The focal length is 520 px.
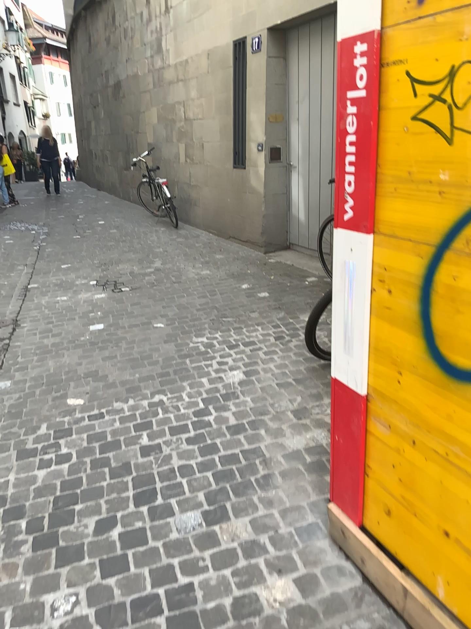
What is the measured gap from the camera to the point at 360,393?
161 centimetres

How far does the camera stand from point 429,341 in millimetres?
1323

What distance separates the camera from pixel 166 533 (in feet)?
6.54

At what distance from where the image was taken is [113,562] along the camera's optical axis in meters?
1.87

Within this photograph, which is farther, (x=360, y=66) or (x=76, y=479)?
(x=76, y=479)

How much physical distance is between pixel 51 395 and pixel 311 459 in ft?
5.37

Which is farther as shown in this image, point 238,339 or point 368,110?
point 238,339

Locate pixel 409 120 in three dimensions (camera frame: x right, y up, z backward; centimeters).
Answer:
(42, 45, -125)

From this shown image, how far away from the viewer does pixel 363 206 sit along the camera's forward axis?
1.42 m

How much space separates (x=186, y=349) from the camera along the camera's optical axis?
362cm

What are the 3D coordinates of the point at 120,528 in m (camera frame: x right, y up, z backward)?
(-0.45, -0.86, -2.04)

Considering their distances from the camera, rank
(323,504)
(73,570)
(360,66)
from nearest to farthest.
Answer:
(360,66)
(73,570)
(323,504)

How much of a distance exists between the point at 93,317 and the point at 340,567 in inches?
124

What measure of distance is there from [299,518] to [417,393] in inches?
34.8

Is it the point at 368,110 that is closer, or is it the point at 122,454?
the point at 368,110

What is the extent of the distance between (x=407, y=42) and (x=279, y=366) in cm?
228

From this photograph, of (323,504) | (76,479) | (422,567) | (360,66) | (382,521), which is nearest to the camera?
(360,66)

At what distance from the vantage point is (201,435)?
2.60m

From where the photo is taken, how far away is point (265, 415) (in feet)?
8.96

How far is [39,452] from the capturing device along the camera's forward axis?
2576 mm

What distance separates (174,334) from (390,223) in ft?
8.91

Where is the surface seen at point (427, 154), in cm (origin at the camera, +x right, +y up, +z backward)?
(45, 36, -122)

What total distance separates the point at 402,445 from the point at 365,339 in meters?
0.32
